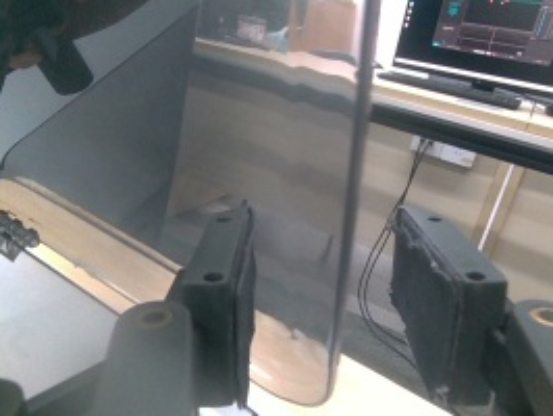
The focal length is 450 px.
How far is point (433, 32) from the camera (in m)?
1.493
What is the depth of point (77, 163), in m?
0.176
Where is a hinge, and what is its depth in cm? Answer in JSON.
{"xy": [15, 238], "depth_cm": 20.8}
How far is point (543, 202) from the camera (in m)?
1.150
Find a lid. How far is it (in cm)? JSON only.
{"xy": [156, 86], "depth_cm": 12.9}
